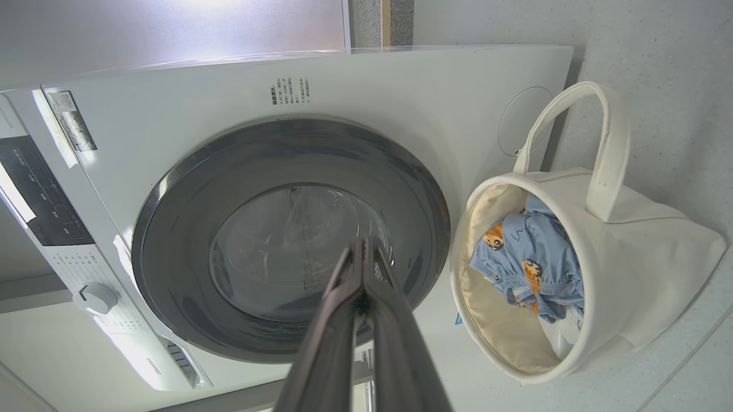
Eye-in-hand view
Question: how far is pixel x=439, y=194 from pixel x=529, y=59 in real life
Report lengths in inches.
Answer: 8.8 in

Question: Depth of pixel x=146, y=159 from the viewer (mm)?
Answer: 356 mm

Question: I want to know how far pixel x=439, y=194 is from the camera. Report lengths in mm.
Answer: 397 mm

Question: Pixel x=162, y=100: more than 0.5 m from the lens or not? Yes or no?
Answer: no

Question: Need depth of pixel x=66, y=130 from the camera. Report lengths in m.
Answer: 0.321 m

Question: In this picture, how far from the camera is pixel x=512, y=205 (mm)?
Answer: 417 mm

